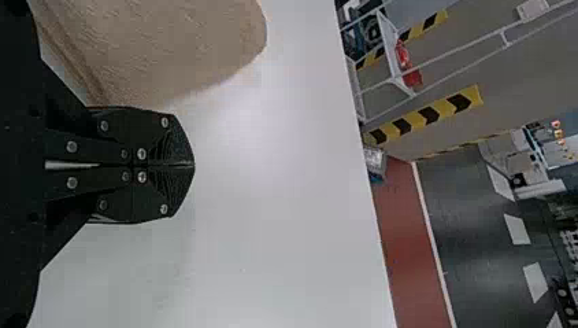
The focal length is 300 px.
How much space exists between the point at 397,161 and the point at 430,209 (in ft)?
2.126

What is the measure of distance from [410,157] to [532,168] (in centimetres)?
644.8

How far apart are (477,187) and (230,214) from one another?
204.56 inches

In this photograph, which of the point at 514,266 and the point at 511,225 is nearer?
the point at 514,266

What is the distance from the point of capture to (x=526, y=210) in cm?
733.3

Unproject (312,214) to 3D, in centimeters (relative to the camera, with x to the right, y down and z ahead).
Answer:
(2.6, 5.4, 32.0)

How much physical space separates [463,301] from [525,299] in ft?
8.708

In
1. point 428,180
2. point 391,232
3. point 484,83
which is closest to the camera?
point 484,83

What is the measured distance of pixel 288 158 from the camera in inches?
12.60

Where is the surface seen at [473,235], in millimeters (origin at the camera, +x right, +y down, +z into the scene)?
(2254, 872, 3579)

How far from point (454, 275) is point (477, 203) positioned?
1.899m

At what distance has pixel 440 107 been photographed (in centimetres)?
186.8

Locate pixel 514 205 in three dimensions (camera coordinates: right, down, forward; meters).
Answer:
(4.926, 0.899, 6.370)

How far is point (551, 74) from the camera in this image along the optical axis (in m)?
1.547

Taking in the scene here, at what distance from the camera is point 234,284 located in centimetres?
22.9

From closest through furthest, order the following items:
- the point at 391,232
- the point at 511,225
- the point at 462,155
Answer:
1. the point at 391,232
2. the point at 462,155
3. the point at 511,225

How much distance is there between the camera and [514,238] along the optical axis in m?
5.243

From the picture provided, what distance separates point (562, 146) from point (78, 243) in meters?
14.460

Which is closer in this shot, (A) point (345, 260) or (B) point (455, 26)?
(A) point (345, 260)

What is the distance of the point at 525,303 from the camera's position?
4.323 metres

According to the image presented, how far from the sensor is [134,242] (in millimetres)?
188

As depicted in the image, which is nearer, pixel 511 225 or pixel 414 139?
pixel 414 139

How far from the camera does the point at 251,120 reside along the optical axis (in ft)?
0.979
